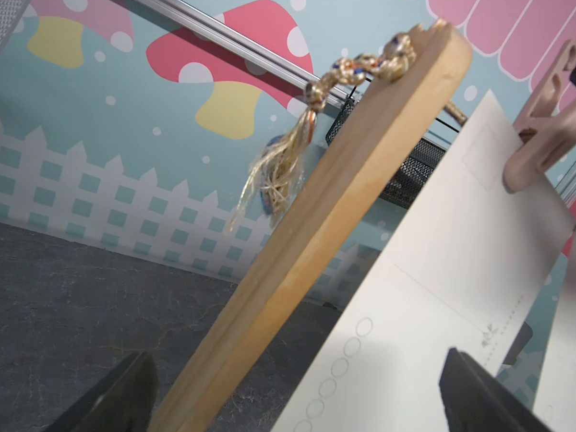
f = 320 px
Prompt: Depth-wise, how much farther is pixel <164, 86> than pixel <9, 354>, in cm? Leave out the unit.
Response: 13

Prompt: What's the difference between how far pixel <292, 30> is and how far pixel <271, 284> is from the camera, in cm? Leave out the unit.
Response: 42

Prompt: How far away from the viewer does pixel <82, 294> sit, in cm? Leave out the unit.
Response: 51

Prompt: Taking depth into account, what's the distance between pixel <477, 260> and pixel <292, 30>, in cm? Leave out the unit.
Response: 50

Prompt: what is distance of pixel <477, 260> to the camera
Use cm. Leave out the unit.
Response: 14

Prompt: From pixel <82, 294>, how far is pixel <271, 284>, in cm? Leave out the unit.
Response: 51

